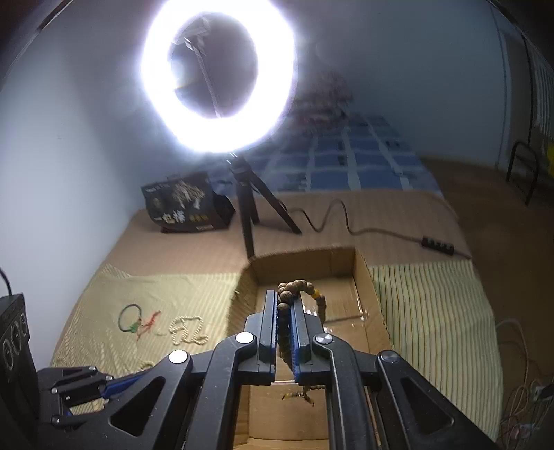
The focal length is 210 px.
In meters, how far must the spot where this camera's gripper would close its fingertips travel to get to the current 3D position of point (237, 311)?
0.159

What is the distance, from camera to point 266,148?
927mm

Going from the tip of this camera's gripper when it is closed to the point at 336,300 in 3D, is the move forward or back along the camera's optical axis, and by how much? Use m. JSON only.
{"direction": "forward", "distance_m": 0.166}

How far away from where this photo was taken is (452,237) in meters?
0.330

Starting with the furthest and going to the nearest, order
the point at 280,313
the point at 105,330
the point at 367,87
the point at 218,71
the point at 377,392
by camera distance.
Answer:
the point at 367,87
the point at 105,330
the point at 218,71
the point at 280,313
the point at 377,392

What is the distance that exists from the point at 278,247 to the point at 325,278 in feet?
0.416

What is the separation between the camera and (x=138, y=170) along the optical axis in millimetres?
664

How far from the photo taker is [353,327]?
0.851 feet

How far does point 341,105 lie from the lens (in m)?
0.830

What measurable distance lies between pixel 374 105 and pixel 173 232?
1439 mm

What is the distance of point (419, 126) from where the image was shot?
1130 millimetres

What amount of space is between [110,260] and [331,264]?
64.1 cm

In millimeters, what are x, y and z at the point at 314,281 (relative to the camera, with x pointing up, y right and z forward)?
(-65, 57, 328)

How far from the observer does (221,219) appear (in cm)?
47.4

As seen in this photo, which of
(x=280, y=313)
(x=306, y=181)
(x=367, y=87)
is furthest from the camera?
(x=367, y=87)

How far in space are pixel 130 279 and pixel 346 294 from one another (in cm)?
48.7

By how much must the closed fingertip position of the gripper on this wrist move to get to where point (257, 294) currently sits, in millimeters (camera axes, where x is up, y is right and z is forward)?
(-48, -34, 200)

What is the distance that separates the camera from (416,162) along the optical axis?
594 mm

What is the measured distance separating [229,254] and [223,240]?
54mm

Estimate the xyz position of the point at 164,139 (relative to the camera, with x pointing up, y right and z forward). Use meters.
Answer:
(0.447, -0.501, 0.769)

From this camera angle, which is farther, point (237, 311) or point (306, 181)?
point (306, 181)

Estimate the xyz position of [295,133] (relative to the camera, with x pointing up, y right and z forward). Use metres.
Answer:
(0.552, 0.089, 0.993)

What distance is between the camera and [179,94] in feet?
0.842

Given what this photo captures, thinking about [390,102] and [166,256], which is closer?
[166,256]

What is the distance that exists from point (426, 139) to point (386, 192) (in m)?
1.265

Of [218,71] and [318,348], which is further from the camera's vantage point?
[218,71]

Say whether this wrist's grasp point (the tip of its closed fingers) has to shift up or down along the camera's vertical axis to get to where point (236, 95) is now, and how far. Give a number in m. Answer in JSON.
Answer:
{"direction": "up", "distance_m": 0.219}
